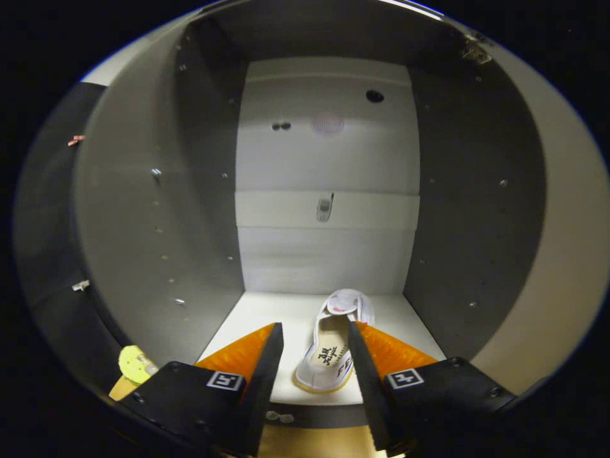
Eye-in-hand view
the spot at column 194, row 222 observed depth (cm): 24
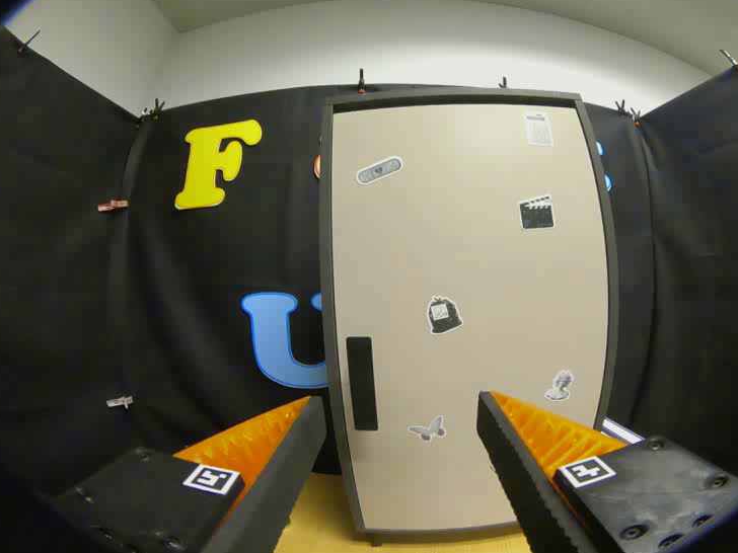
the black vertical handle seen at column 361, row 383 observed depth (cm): 39
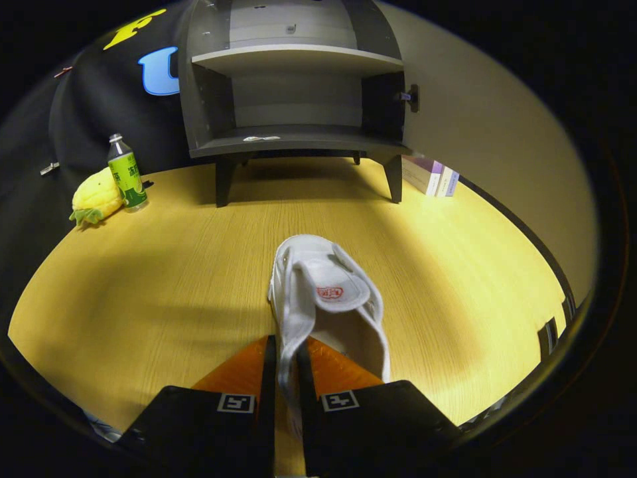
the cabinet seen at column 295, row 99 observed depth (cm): 46
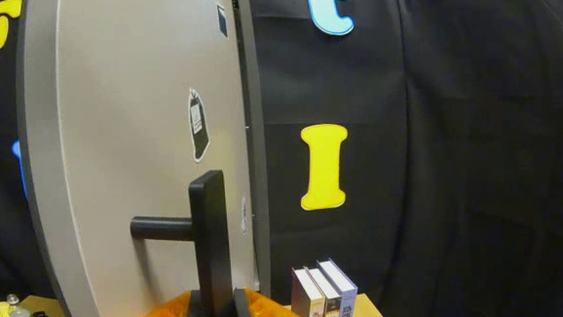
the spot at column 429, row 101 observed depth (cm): 88
